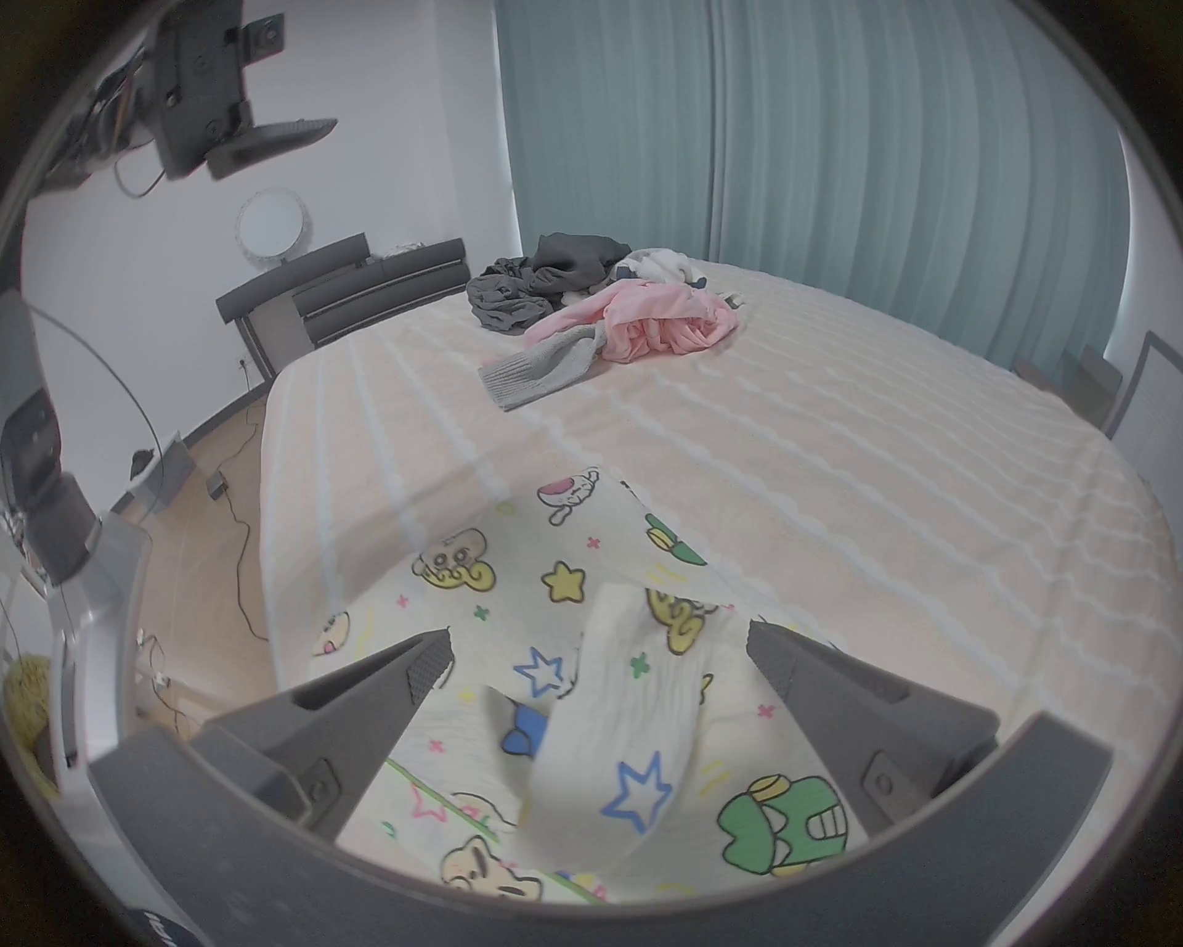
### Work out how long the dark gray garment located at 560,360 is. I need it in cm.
about 16.1 cm

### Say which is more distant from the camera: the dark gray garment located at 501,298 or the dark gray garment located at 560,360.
the dark gray garment located at 501,298

